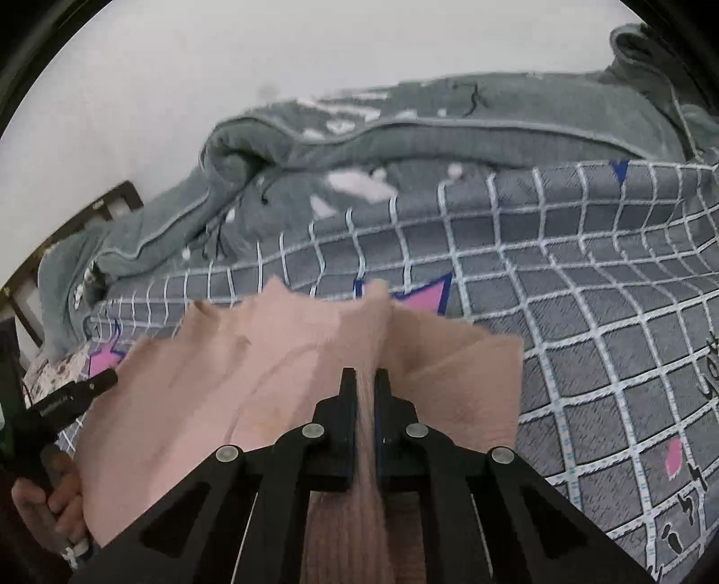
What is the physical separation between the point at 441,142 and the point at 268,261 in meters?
0.220

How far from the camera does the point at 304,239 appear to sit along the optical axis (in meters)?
0.270

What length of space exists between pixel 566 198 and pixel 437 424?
7.84 inches

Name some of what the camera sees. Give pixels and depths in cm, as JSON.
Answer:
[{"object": "pink ribbed knit garment", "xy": [279, 355], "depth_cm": 19.4}]

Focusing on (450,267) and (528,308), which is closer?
(528,308)

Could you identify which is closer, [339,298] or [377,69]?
[339,298]

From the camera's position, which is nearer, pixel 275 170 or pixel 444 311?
pixel 444 311

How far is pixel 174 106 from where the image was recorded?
0.535m

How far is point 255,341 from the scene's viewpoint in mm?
217

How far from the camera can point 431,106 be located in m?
0.246

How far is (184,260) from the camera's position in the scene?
343 mm

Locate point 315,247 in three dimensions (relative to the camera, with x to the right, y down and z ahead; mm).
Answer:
(-49, -57, 266)

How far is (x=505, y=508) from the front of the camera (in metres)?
0.047

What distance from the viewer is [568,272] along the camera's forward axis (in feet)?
0.565

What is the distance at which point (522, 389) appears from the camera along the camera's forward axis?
128 mm

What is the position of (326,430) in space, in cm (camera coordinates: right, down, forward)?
(-1.2, 3.9, 8.0)

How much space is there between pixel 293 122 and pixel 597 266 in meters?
0.368

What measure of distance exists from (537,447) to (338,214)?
0.245m
